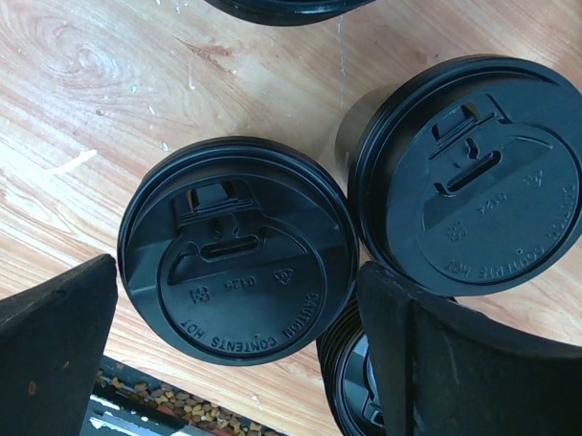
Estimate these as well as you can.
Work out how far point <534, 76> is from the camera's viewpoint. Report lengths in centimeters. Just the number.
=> 13.9
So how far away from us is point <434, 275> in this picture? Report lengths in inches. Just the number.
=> 6.1
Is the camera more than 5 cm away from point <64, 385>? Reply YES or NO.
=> YES
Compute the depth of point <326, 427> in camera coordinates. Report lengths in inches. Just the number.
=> 12.4
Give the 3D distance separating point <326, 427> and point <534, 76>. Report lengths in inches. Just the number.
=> 10.8
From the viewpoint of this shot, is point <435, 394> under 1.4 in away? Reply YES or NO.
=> NO
